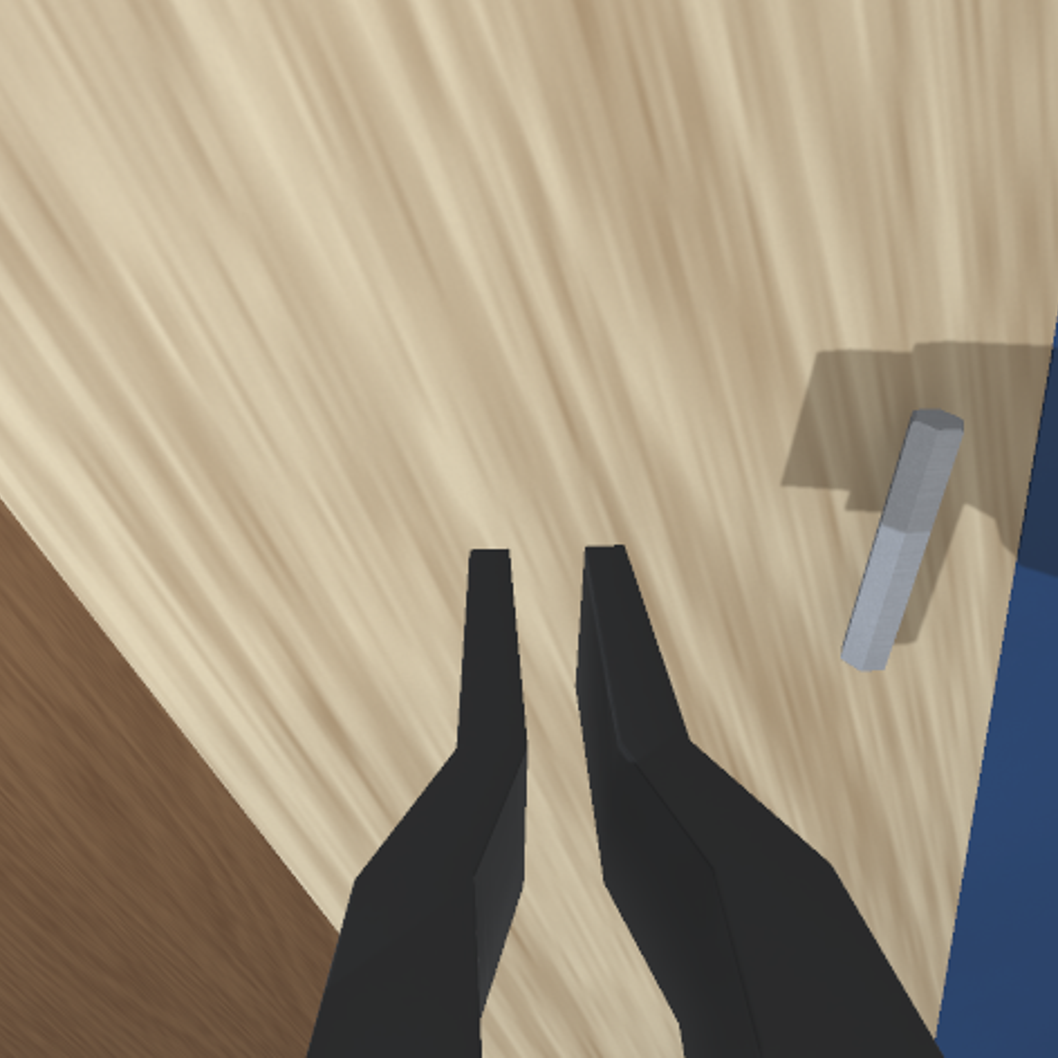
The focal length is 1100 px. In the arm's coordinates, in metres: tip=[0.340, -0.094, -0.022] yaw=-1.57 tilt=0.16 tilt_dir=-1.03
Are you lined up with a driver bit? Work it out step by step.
Driver bit: at (902, 536)
Where the gripper would land: (474, 423)
Error right in the image ≈ 0.068 m
Error up in the image ≈ -0.025 m
Image right, in the arm's axes = (cos(yaw), sin(yaw)) = (cos(-1.57), sin(-1.57)) = (0.001, -1.000)
Image up, in the arm's axes = (-sin(yaw), cos(yaw)) = (1.000, 0.001)
Move = error right × image right + error up × image up = 0.068 × (0.001, -1.000) + (-0.025) × (1.000, 0.001) = (-0.025, -0.068) m
Goal = tip + move = (0.340, -0.094) + (-0.025, -0.068) = (0.315, -0.162) m
Distance to move = √((-0.025)² + (-0.068)²) = 0.072 m
Lined up (within 0.02 m)? 0.072 ≥ 0.02, so no
